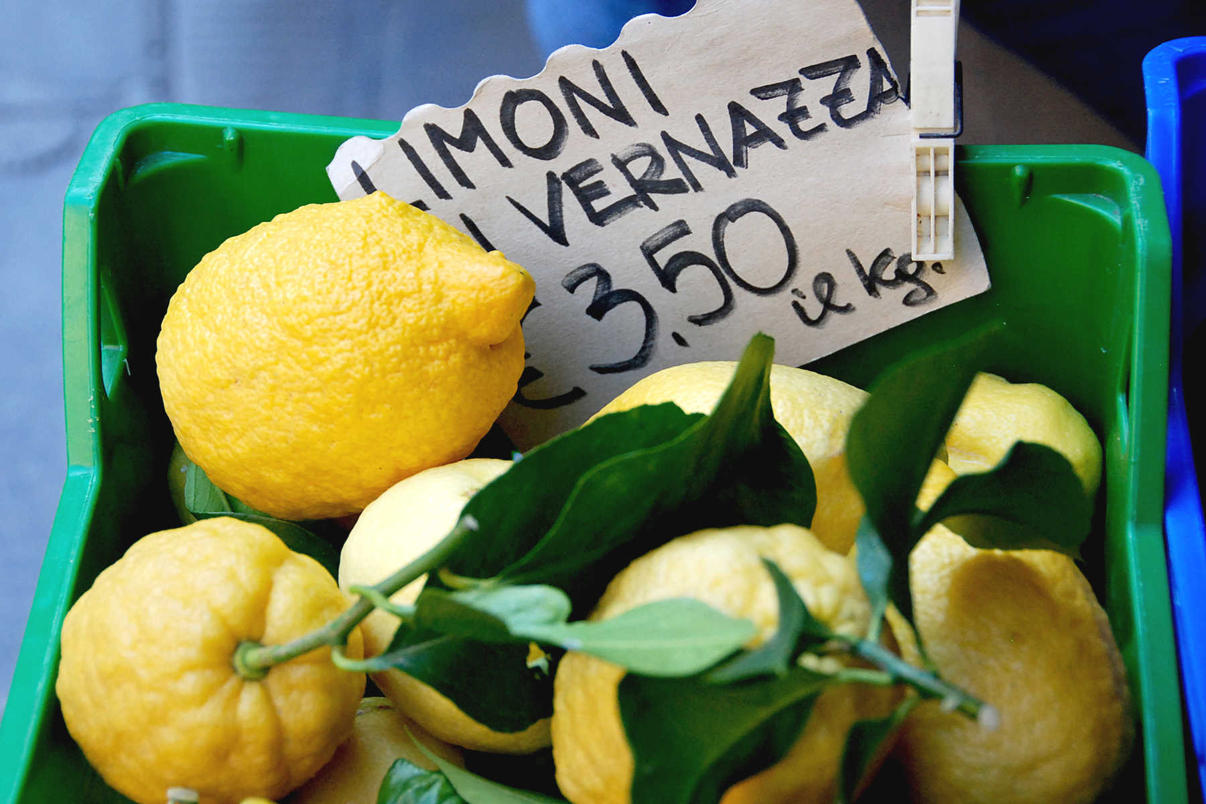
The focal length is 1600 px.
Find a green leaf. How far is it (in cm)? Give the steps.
Pixel: (618, 512)
Opposite edges: (408, 660), (770, 404)
Size in the image = √((770 − 408)² + (660 − 404)²) = 443 px
Real size ≈ 10.4 cm
Depth = focal length × real size ÷ size in the image = 1600 × 10.4 ÷ 443 = 37.6 cm
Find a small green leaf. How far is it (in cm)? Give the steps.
Pixel: (604, 639)
Opposite edges: (416, 608), (752, 636)
Size in the image = √((752 − 416)² + (636 − 608)²) = 337 px
Real size ≈ 6.8 cm
Depth = focal length × real size ÷ size in the image = 1600 × 6.8 ÷ 337 = 32.3 cm
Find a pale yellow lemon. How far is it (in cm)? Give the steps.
Pixel: (394, 550)
Opposite edges: (404, 480), (452, 743)
Size in the image = √((452 − 404)² + (743 − 480)²) = 267 px
Real size ≈ 7.2 cm
Depth = focal length × real size ÷ size in the image = 1600 × 7.2 ÷ 267 = 43.1 cm
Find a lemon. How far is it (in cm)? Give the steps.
Pixel: (340, 352)
Opposite edges: (170, 413), (532, 287)
Size in the image = √((532 − 170)² + (413 − 287)²) = 383 px
Real size ≈ 10.9 cm
Depth = focal length × real size ÷ size in the image = 1600 × 10.9 ÷ 383 = 45.5 cm
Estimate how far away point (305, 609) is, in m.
0.397
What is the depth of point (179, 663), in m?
0.378
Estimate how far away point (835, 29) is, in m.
0.499
